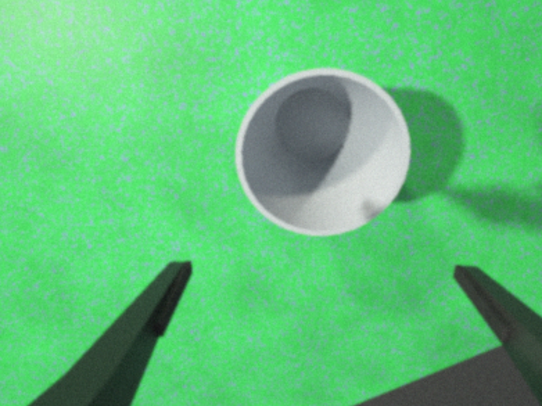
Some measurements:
Prompt: Fingertips: closer than 90 millimeters to the cup located at (322,151)? Write 1 for yes and 0 for no.
Response: 0

Prompt: the spot at (119,11) less than 400 millimeters from the end effector fingertips
Write 1 for yes and 0 for no.
Response: 1

Prompt: What is the lateral distance, with direction, from the gripper tips to the spot at (251,212)? In mm, please. Use a full sentence.
Response: The side-to-side move that centers the gripper on the spot at (251,212) is 44 millimeters to the left.

